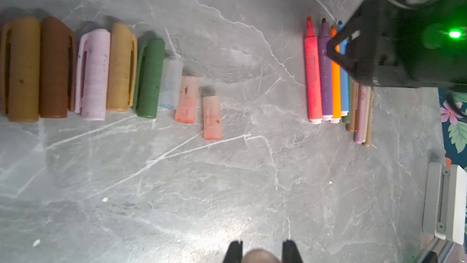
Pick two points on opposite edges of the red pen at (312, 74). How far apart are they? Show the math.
True span ≈ 12.6 cm
Endpoints: (309, 16), (316, 124)
Span in the image = √((316 - 309)² + (124 - 16)²) = 108 px
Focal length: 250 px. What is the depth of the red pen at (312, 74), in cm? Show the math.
Distance from the camera = focal length · true span / span in the image = 250 · 12.6 / 108 = 29.2 cm
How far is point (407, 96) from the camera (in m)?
0.50
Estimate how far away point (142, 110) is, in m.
0.18
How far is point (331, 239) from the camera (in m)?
0.33
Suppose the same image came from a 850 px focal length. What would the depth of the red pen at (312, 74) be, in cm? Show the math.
Distance from the camera = focal length · true span / span in the image = 850 · 12.6 / 108 = 99.2 cm
